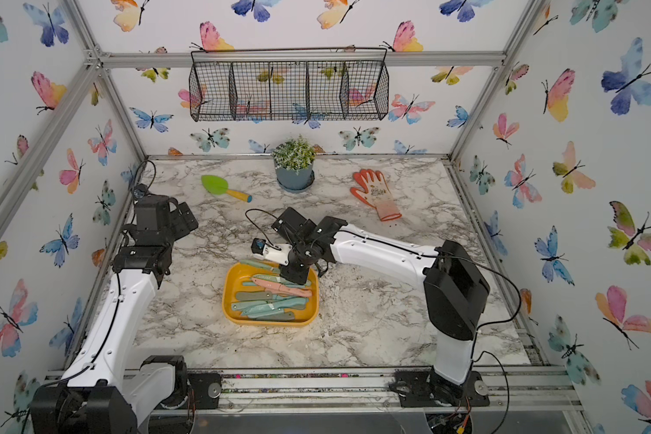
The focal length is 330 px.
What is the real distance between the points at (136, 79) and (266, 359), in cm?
88.9
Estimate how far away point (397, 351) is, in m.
0.811
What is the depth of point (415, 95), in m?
1.085
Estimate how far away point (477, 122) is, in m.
1.120
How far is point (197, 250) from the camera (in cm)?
99.0
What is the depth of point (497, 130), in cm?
102.5
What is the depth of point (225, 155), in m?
1.275
